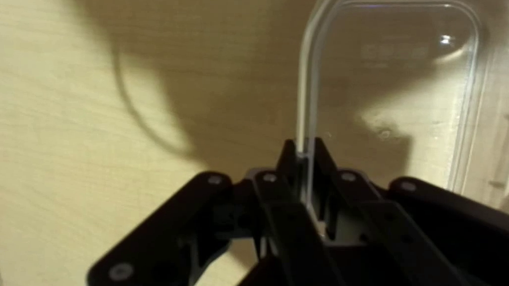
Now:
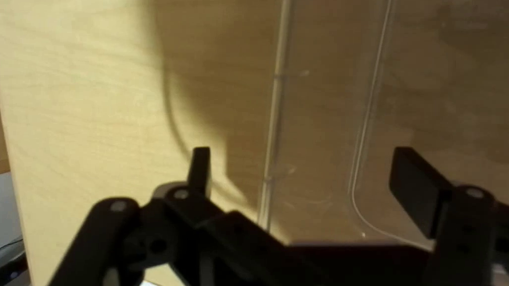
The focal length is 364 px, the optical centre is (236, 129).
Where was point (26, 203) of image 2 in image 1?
[0, 235]
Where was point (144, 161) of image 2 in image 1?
[143, 200]
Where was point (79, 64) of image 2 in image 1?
[72, 111]
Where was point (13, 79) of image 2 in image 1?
out of view
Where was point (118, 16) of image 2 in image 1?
[120, 73]
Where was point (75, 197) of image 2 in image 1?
[63, 230]
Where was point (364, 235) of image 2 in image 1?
hidden
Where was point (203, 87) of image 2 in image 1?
[206, 143]
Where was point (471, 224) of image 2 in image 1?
on the gripper
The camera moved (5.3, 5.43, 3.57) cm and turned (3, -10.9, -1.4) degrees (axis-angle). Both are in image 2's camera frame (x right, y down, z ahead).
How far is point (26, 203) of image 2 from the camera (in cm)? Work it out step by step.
In image 1: (0, 235)
Lens distortion: small
Without the rotation = (0, 235) rotated by (-3, 10.9, 1.4) degrees = (83, 240)
Shift in x = 83 - 26 = 57 px
Pixels from centre = 83 - 236 = -153 px
Depth = (focal length × move right - pixels from centre × move ahead) / shift = (364 × 5.3 - (-153) × 3.57) / 57 = (1929.2 - (-546.21)) / 57 = 2475.41 / 57 = 43.4 cm
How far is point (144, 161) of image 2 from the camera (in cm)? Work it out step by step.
In image 1: (143, 200)
Lens distortion: small
Without the rotation = (143, 200) rotated by (-3, 10.9, 1.4) degrees = (212, 216)
Shift in x = 212 - 144 = 68 px
Pixels from centre = 212 - 236 = -24 px
Depth = (focal length × move right - pixels from centre × move ahead) / shift = (364 × 5.3 - (-24) × 3.57) / 68 = (1929.2 - (-85.68)) / 68 = 2014.88 / 68 = 29.6 cm
